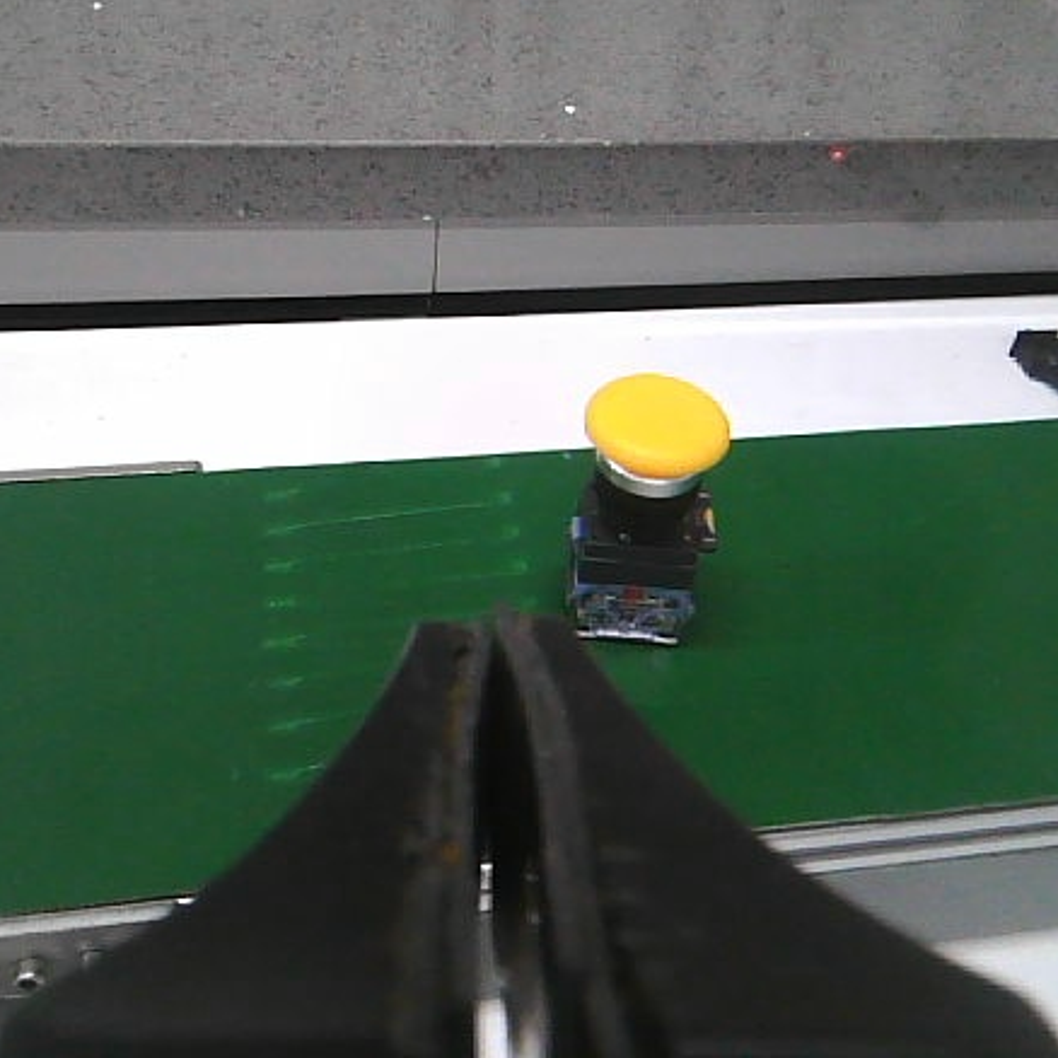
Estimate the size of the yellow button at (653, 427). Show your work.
Real size: about 3.8 cm
Edges: (588, 427), (728, 427)
Size in pixels = 728 - 588 = 140 px
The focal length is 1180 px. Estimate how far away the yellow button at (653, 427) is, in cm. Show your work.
Depth = focal length * real size / size in pixels = 1180 * 3.8 / 140 = 32.0 cm
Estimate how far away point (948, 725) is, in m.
0.331
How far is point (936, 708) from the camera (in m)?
0.336
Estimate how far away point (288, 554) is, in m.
0.368
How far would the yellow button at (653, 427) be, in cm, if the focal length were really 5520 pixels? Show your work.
Depth = focal length * real size / size in pixels = 5520 * 3.8 / 140 = 149.8 cm
